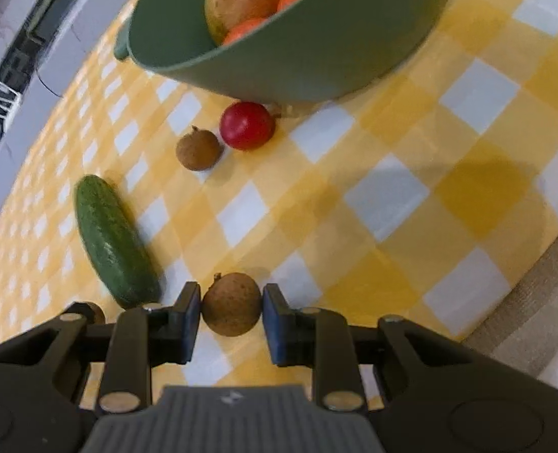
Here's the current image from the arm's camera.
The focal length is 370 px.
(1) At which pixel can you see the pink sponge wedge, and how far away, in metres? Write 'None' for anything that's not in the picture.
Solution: None
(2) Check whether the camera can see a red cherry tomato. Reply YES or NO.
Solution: YES.
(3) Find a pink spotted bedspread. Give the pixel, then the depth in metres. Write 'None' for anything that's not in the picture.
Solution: None
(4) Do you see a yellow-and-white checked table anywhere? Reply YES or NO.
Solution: YES.
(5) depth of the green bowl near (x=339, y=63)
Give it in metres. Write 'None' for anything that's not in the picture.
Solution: 0.137 m.
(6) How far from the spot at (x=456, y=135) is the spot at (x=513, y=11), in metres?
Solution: 0.076 m.
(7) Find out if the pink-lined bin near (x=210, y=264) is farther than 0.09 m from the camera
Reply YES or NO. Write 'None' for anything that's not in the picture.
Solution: None
